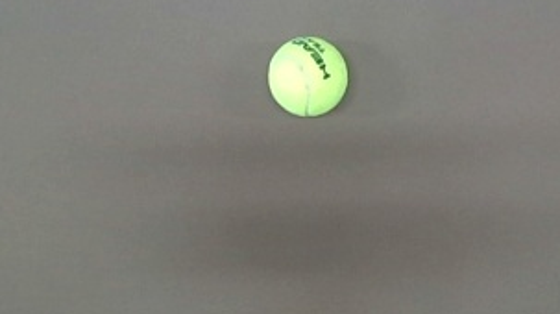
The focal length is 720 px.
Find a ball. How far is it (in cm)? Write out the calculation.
Location: (309, 69)
Edge pixels: (268, 76), (346, 76)
Size in pixels = 346 - 268 = 78 px
Actual size ≈ 6.4 cm
Distance from the camera = focal length · actual size / size in pixels = 720 · 6.4 / 78 = 59.1 cm
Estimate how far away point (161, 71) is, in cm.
63.4
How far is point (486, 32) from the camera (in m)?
0.62
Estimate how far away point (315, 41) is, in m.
0.59
